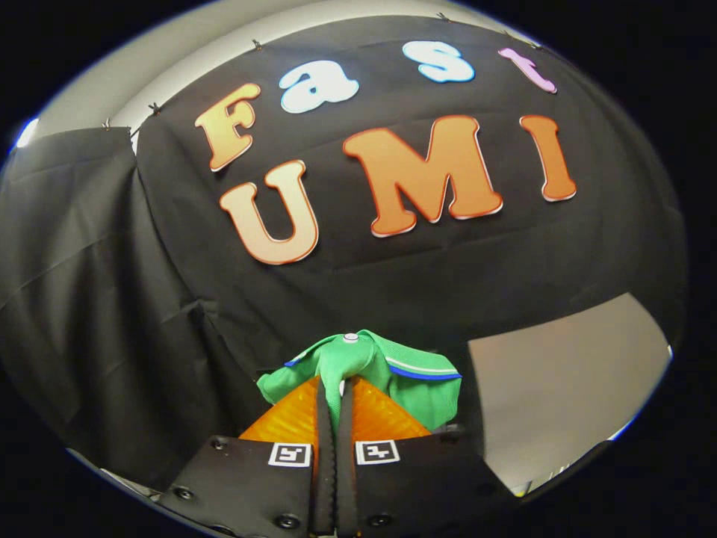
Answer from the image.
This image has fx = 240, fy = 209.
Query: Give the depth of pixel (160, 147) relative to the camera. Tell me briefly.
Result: Judging by eye, pixel (160, 147) is 53.9 centimeters from the camera.
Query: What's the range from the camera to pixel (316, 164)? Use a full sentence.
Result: In this image, the depth of pixel (316, 164) is roughly 56.4 centimeters.
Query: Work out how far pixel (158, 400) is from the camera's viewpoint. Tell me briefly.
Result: From the lens, pixel (158, 400) is about 49.1 centimeters away.
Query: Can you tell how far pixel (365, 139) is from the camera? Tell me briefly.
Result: The scene depth at pixel (365, 139) is 52.3 centimeters.
